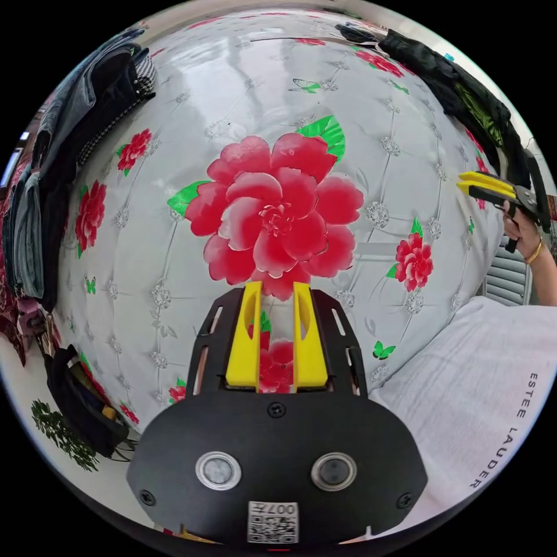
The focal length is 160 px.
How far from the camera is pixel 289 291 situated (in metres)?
0.253

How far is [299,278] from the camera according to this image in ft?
0.819
